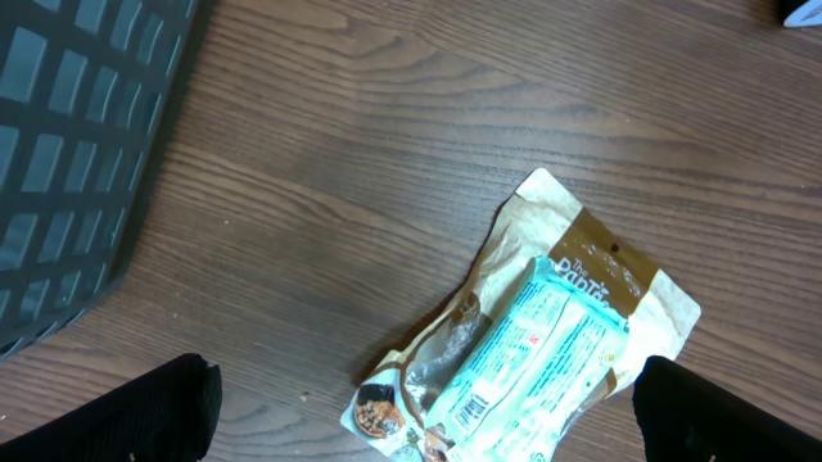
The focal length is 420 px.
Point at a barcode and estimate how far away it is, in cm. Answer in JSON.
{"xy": [472, 411], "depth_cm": 25.5}
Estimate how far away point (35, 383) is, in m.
0.302
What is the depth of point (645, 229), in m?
0.302
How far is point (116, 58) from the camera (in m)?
0.196
